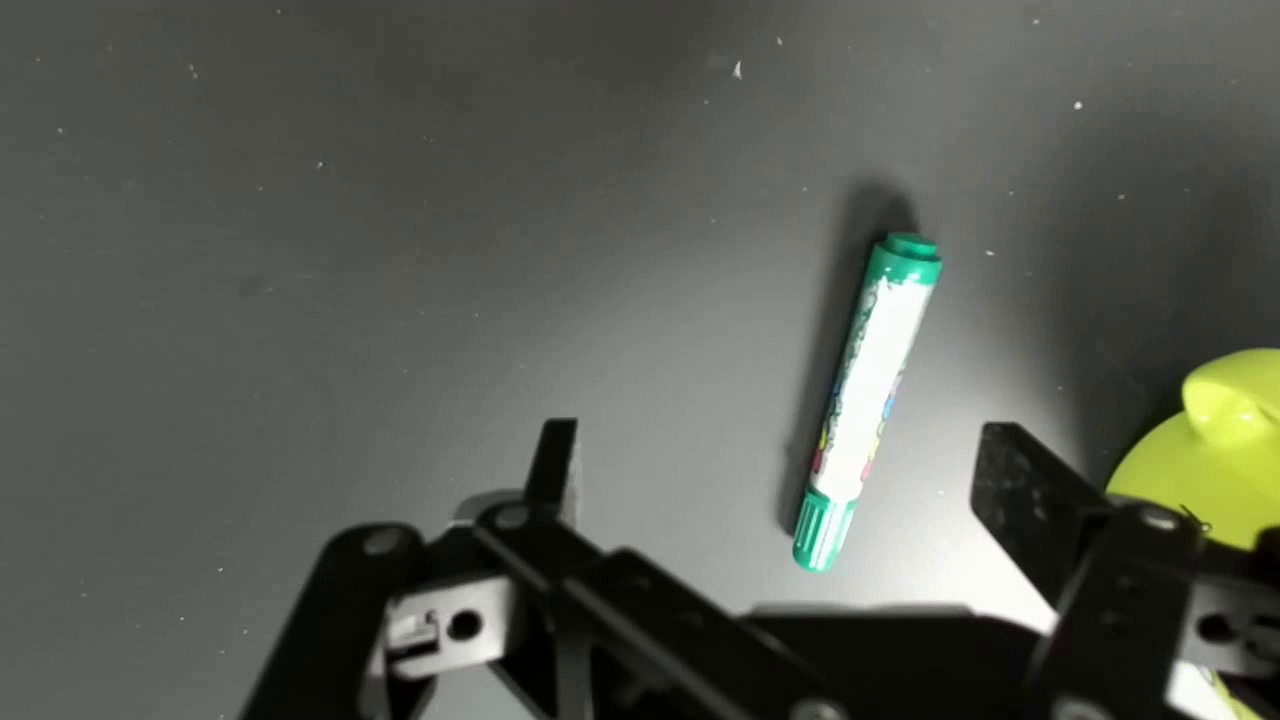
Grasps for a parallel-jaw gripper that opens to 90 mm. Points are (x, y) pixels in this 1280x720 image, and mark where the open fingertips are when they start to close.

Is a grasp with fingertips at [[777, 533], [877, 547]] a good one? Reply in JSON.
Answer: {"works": false, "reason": "off_balance"}

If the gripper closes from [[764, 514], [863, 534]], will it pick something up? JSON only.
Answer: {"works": false, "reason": "off_balance"}

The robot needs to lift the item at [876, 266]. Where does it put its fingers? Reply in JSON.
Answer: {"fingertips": [[791, 397], [912, 417]]}

